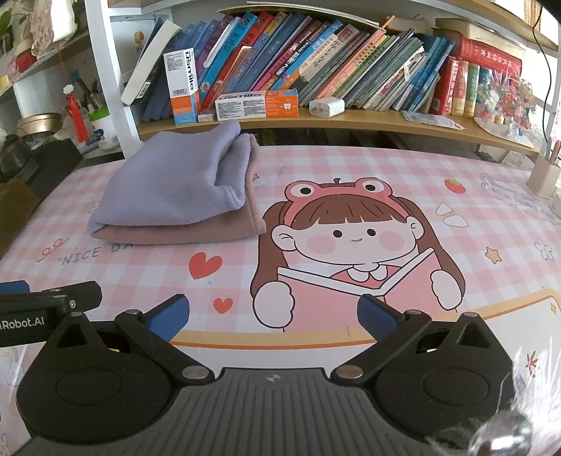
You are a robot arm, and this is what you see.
depth at the bookshelf at pixel (316, 119) = 41.3 cm
point (366, 194) distance from point (81, 254) = 37.1 cm
